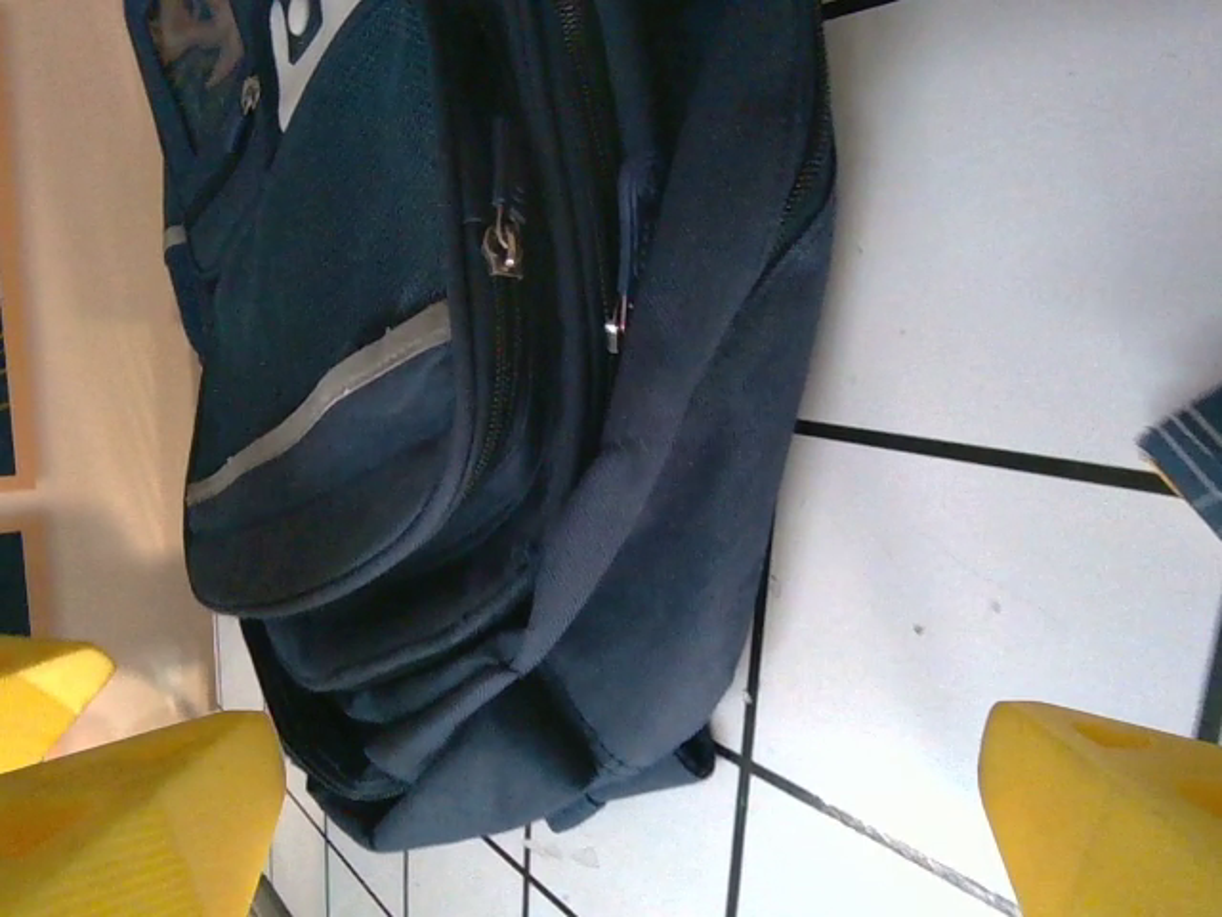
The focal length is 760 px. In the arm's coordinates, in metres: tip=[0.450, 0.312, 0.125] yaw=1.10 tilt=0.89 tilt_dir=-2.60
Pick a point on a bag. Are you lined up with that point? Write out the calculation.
Bag: pixel (499, 247)
Spot straight below the gripper: (977, 601)
Error right in the image ~ -0.073 m
Error up in the image ~ 0.080 m
Image right, in the arm's axes = (cos(yaw), sin(yaw)) = (cos(1.10), sin(1.10)) = (0.454, 0.891)
Image up, in the arm's axes = (-sin(yaw), cos(yaw)) = (-0.891, 0.454)
Move = error right * image right + error up * image up = -0.073 * (0.454, 0.891) + 0.080 * (-0.891, 0.454) = (-0.104, -0.029) m
New position = tip + move = (0.450, 0.312) + (-0.104, -0.029) = (0.346, 0.283) m
Distance to move = sqrt((-0.104)**2 + (-0.029)**2) = 0.108 m
Lined up (within 0.02 m)? 0.108 >= 0.02, so no
